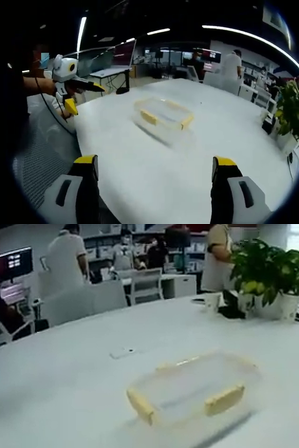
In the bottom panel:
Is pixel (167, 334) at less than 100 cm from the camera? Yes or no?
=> yes
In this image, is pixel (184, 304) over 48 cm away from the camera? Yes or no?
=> yes
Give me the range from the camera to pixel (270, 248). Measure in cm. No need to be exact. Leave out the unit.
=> 74
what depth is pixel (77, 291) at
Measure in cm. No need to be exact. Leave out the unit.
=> 114
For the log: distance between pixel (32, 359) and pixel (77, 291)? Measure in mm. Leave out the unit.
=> 557
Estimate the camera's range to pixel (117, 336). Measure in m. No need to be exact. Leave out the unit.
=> 0.74
